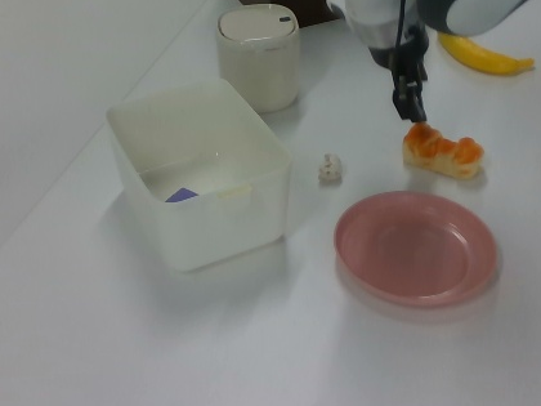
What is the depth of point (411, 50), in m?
0.974
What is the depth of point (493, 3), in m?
0.789
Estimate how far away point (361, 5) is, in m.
0.904
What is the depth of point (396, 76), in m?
1.013
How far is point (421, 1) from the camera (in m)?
0.823
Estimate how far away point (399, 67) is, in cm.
99.5
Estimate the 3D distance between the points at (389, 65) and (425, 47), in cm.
5.0
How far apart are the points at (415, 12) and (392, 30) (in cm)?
3.4
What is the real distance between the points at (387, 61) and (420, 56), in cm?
4.3
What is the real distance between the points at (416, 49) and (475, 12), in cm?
18.6
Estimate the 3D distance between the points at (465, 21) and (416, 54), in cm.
18.4
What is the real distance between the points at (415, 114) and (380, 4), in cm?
20.4
